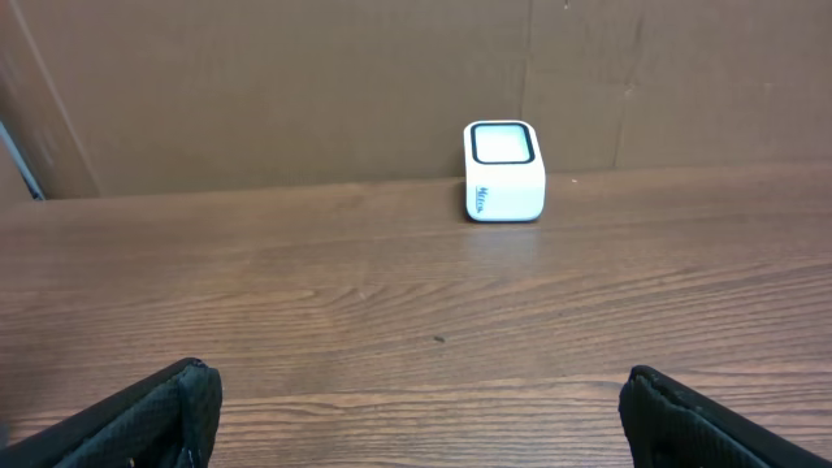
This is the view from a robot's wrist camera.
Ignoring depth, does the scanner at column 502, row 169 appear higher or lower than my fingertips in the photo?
Higher
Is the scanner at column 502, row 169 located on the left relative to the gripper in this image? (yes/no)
No
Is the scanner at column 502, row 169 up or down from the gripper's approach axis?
Down
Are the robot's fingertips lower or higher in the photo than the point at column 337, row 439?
Higher
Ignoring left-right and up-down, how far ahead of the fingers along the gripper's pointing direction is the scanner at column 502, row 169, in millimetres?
395 millimeters
